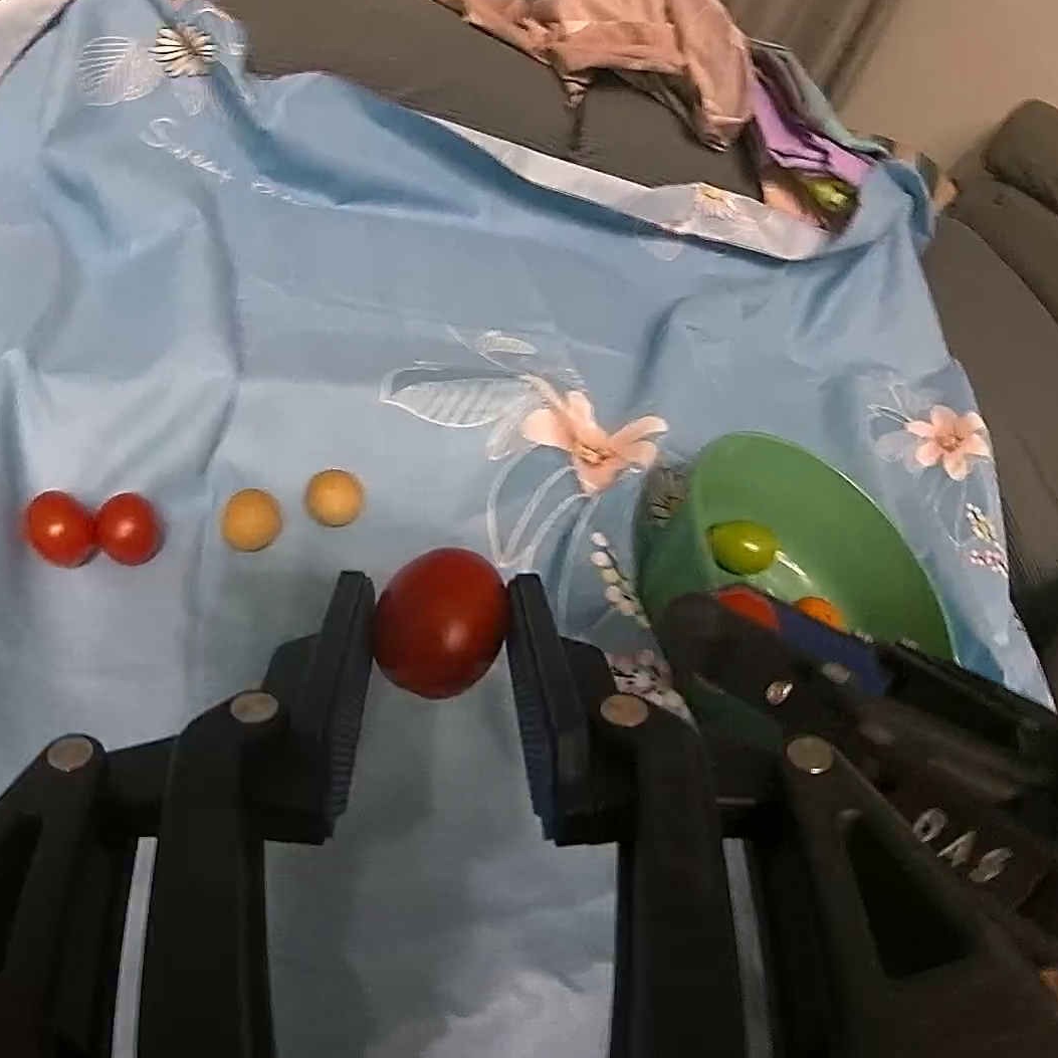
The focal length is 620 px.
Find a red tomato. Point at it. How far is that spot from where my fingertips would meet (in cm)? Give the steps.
Where the fingertips would meet: pixel (446, 597), depth ≈ 13.1 cm
Red tomato: pixel (440, 624), depth ≈ 10.9 cm
Ahead = object depth − fingertip depth = 10.9 − 13.1 = -2.2 cm
Right of the fingertips ≈ -0.1 cm
Down from the fingertips ≈ -0.1 cm
Total distance = √(ahead² + right² + down²) = √((-2.2)² + (-0.1)² + (-0.1)²) = 2.2 cm
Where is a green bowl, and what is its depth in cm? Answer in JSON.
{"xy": [831, 534], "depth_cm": 34.6}
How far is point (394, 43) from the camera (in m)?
0.49
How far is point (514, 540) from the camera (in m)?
0.31
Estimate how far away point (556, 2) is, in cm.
53.7
